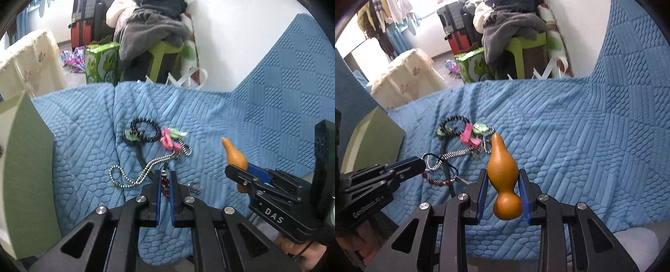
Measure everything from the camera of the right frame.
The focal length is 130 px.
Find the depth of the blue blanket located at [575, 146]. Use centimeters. 18.5 centimeters, roughly.
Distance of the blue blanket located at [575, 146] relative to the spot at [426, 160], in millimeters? Estimated: 264 millimeters.
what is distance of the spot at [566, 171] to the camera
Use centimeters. I'd say 16.7 centimeters.
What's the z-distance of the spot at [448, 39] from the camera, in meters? The spot at [448, 39] sits about 1.071 meters away.
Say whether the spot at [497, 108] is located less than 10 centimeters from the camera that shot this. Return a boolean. false
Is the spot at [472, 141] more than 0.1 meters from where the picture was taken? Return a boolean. true
